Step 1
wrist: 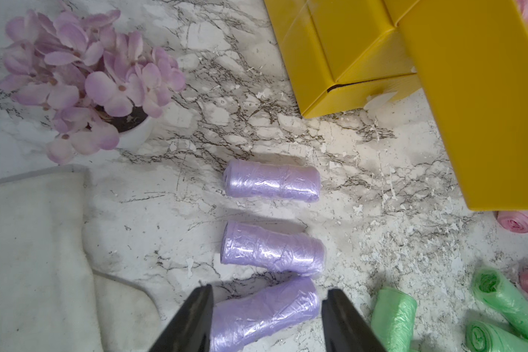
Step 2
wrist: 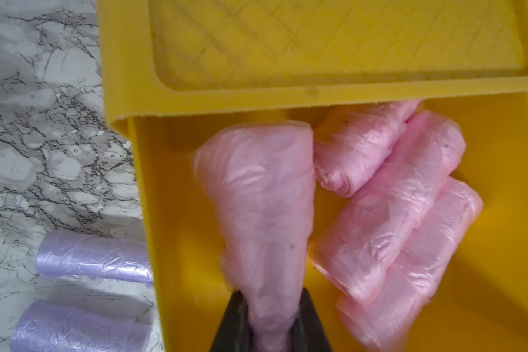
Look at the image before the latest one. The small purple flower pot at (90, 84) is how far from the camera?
0.148 metres
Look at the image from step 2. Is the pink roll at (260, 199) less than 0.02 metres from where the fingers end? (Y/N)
N
